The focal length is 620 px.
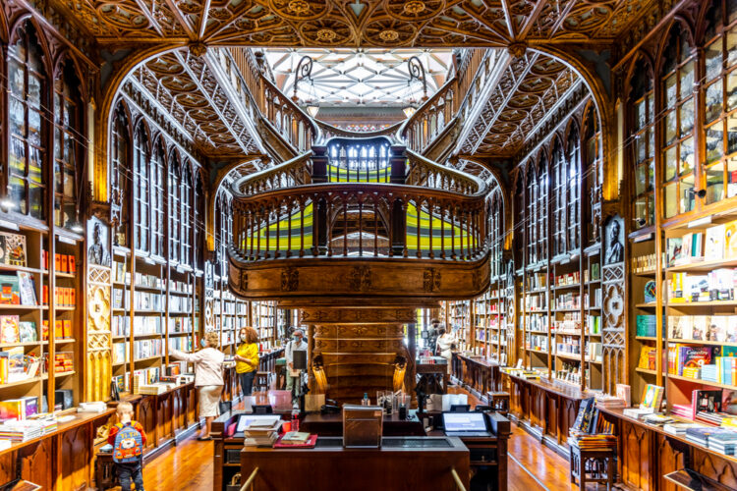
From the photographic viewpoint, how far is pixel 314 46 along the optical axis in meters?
6.39

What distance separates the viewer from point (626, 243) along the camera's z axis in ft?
19.2

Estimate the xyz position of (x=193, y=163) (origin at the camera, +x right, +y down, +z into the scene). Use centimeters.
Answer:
(-283, -133, 998)

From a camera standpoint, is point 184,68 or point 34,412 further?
point 184,68

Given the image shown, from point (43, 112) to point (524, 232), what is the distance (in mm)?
7341

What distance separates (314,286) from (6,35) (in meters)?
2.99

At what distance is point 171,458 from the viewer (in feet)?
23.7

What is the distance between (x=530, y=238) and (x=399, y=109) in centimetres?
1173

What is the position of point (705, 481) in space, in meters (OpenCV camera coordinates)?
(2.30, 1.62, 4.23)

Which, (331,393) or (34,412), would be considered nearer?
(34,412)

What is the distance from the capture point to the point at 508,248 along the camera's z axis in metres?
10.8

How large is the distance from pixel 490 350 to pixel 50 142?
9.44 m

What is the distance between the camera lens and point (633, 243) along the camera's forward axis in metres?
5.79

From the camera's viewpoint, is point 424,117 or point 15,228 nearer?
point 15,228

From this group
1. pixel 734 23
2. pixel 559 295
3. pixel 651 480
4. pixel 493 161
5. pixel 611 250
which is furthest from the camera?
pixel 493 161

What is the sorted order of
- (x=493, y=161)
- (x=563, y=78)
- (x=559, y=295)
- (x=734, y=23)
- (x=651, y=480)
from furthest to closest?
(x=493, y=161), (x=559, y=295), (x=563, y=78), (x=651, y=480), (x=734, y=23)

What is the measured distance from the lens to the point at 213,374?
795cm

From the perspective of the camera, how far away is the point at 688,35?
15.8 feet

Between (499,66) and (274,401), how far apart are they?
14.9 ft

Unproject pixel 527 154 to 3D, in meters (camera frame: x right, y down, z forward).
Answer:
(2.57, -1.47, 9.98)

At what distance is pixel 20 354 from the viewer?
185 inches

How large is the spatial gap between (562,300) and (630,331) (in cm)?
262

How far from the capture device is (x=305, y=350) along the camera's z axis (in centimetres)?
987
